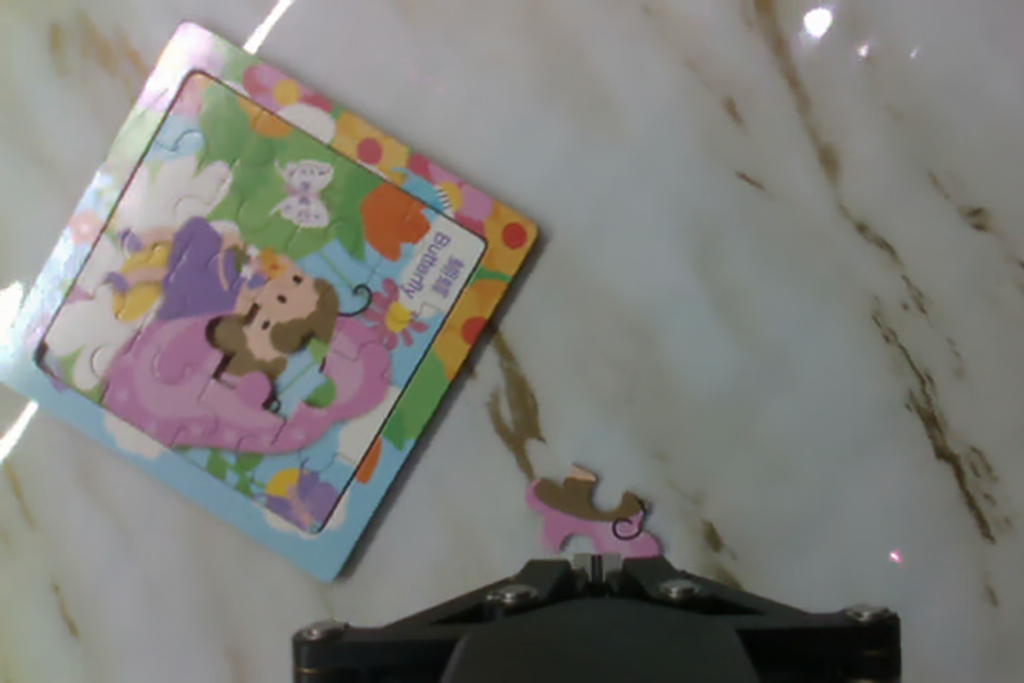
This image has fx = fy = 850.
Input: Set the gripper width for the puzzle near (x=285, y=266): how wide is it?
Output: Around 14.7cm
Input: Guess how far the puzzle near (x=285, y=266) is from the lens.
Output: Around 30.3cm
